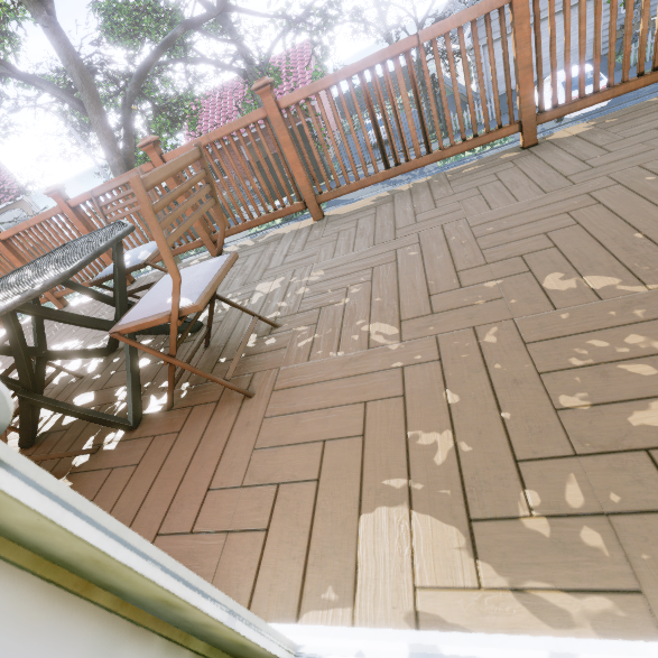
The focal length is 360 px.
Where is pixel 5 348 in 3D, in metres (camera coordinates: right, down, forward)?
(-1.74, 0.10, 1.93)

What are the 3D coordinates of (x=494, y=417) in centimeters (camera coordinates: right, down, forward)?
(49, 26, 108)

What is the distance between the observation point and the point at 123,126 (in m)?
8.87

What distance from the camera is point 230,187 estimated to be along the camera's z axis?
26.8 m

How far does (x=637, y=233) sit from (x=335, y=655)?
1.77 metres

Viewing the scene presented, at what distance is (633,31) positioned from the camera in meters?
16.5

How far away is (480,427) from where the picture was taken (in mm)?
1070

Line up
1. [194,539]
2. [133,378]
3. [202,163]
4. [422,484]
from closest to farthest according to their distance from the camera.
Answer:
[422,484]
[194,539]
[202,163]
[133,378]

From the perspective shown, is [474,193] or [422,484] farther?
[474,193]

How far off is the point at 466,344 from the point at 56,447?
208cm

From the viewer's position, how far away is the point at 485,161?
270 cm

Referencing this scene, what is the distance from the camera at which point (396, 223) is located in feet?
8.03

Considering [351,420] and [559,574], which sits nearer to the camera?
[559,574]

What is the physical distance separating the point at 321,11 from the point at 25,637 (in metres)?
13.4

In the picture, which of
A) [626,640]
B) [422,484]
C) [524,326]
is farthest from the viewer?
[524,326]

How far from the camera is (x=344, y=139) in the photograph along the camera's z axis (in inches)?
108

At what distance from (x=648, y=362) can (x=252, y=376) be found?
1449mm

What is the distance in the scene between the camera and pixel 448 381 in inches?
48.9

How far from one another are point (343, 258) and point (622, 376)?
1619mm

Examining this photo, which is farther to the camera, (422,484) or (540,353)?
(540,353)

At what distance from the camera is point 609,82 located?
7.64 feet

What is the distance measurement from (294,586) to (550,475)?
0.70 meters

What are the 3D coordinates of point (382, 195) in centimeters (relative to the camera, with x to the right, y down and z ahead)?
(45, -113, 300)
